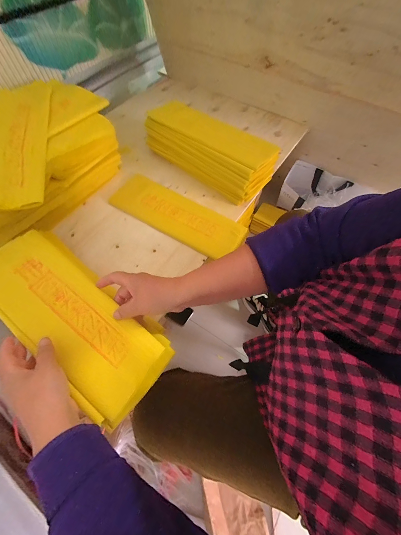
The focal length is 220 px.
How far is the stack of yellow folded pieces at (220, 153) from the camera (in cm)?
59.5
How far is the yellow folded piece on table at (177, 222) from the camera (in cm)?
56.7
